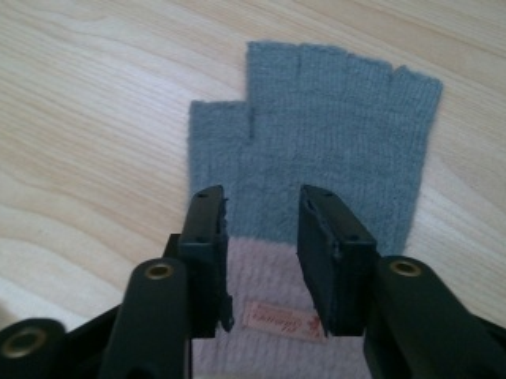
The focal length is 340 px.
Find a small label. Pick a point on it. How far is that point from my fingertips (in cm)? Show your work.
Where the fingertips would meet: pixel (260, 215), depth: about 11.2 cm
Small label: pixel (272, 319), depth: about 14.5 cm
Ahead = object depth - fingertip depth = 14.5 - 11.2 = 3.3 cm
Right of the fingertips: about 0.8 cm
Down from the fingertips: about 4.7 cm
Distance = sqrt(ahead^2 + right^2 + down^2) = sqrt(3.3^2 + 0.8^2 + 4.7^2) = 5.8 cm
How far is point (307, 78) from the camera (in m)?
0.166
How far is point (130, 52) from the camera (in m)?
0.183
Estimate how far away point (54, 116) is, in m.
0.175
